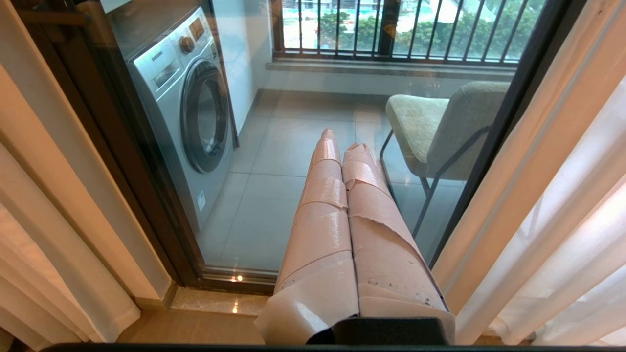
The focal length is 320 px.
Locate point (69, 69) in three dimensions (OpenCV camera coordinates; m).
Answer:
(-0.538, -0.251, 0.693)

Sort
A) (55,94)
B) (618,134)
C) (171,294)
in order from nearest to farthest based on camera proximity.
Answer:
(618,134), (55,94), (171,294)

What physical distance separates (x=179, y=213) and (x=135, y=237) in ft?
0.54

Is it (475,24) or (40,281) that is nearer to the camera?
(475,24)

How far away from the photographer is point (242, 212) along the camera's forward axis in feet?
3.61

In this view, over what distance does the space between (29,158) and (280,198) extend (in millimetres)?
650

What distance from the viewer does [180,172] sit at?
3.231ft

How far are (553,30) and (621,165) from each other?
0.27 m

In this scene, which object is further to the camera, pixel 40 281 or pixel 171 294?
pixel 171 294

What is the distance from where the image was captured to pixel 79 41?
2.128 ft

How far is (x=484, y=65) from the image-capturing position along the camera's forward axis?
0.64 m

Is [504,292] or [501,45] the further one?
[504,292]

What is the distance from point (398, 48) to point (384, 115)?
0.534ft

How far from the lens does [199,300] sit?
1.37 metres

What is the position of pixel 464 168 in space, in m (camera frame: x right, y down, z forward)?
(0.401, -0.038, 0.836)

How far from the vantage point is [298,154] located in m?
0.89

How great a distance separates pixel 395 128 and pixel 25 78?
2.713 feet

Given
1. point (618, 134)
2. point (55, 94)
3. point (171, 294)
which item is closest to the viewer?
point (618, 134)

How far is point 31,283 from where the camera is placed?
3.056ft

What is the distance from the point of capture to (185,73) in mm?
753

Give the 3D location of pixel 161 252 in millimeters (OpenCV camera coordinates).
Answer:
(-568, 261, 1186)

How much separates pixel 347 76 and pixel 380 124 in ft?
0.50

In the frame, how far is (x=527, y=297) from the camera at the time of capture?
92.1cm
